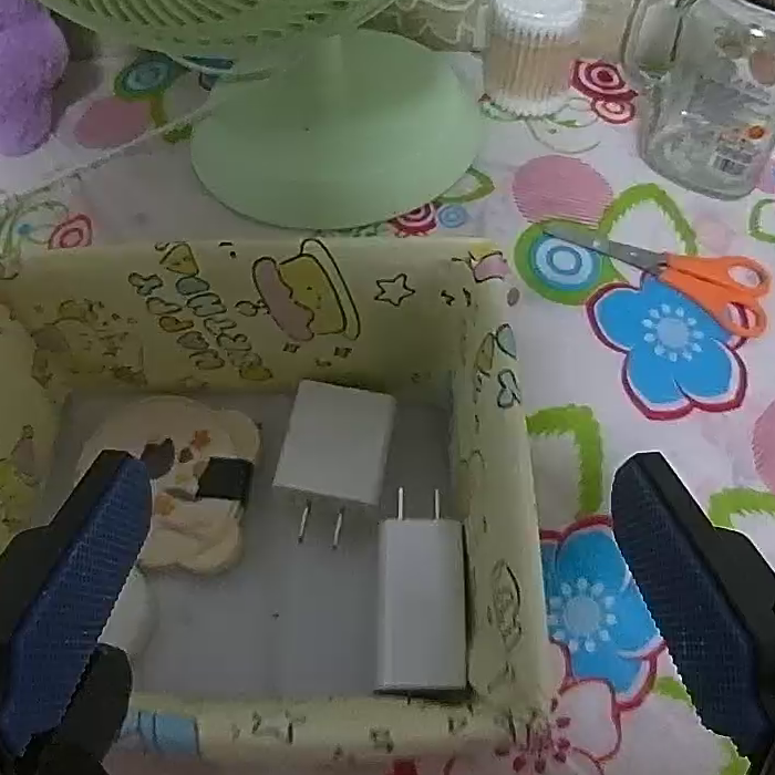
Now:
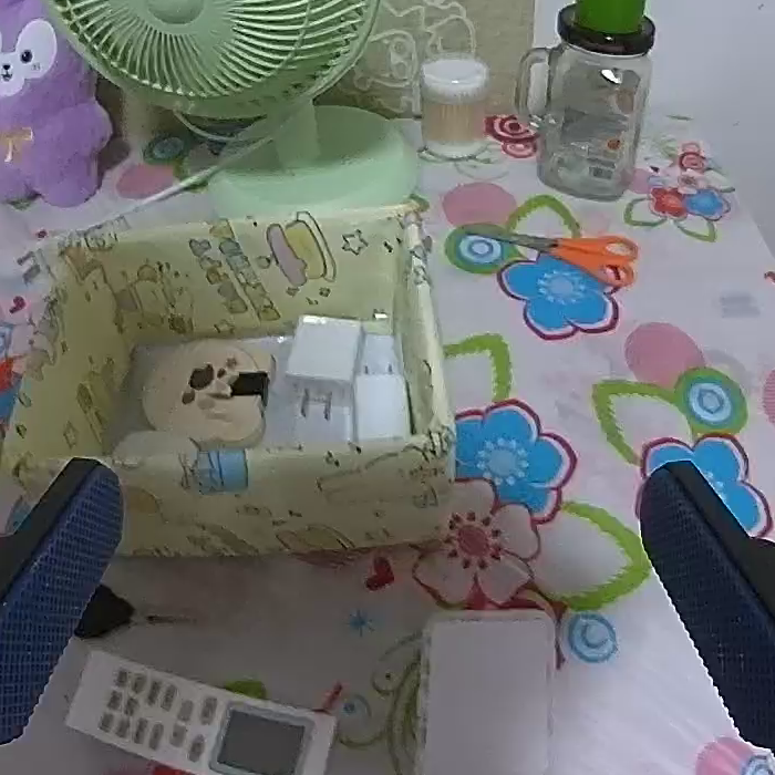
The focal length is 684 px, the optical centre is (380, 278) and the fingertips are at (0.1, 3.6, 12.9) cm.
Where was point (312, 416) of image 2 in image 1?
[314, 545]
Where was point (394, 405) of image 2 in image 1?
[442, 585]
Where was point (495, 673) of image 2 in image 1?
out of view
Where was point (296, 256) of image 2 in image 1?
[298, 303]
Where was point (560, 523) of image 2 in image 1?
[650, 709]
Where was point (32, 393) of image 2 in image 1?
out of view
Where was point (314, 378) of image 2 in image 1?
[321, 494]
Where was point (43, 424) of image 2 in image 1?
out of view
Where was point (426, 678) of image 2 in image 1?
out of view
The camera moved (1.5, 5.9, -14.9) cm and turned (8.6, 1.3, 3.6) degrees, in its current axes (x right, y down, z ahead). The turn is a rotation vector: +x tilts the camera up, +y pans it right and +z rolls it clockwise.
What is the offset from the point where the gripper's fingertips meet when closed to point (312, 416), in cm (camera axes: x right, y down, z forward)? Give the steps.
In image 1: (314, 545)
Lens distortion: significant, but it mostly cancels in the depth
Corrected for the turn = (314, 545) rotated by (-8.6, -1.3, -3.6) degrees = (314, 677)
Parallax in y = 677 − 416 = 261 px
Pixels from centre = 677 − 278 = 399 px
Depth = (focal length × move down − pixels from centre × move ahead) / parallax = (684 × 5.9 − 399 × (-14.9)) / 261 = (4035.6 − (-5945.1)) / 261 = 9980.7 / 261 = 38.2 cm
Right of the camera ≈ -3.9 cm
Down from the camera ≈ 7.9 cm
Offset = (right, down, depth) − fingertips = (-3.9, 7.9, 38.2) − (0.1, 3.6, 12.9) = (-4.0, 4.3, 25.3) cm
Would the fingertips close on that exact spot? no
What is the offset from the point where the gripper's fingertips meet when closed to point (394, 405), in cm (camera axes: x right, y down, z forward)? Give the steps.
In image 1: (442, 585)
Lens distortion: significant, but it mostly cancels in the depth
Corrected for the turn = (442, 585) rotated by (-8.6, -1.3, -3.6) degrees = (455, 713)
Parallax in y = 713 − 405 = 308 px
Pixels from centre = 713 − 278 = 435 px
Depth = (focal length × move down − pixels from centre × move ahead) / parallax = (684 × 5.9 − 435 × (-14.9)) / 308 = (4035.6 − (-6481.5)) / 308 = 10517.1 / 308 = 34.1 cm
Right of the camera = (x − centre x) × depth / focal length = (394 − 380) × 34.1 / 684 = 0.7 cm
Down from the camera = (y − centre y) × depth / focal length = (405 − 278) × 34.1 / 684 = 6.3 cm
Offset = (right, down, depth) − fingertips = (0.7, 6.3, 34.1) − (0.1, 3.6, 12.9) = (0.6, 2.7, 21.2) cm
Would the fingertips close on that exact spot? no
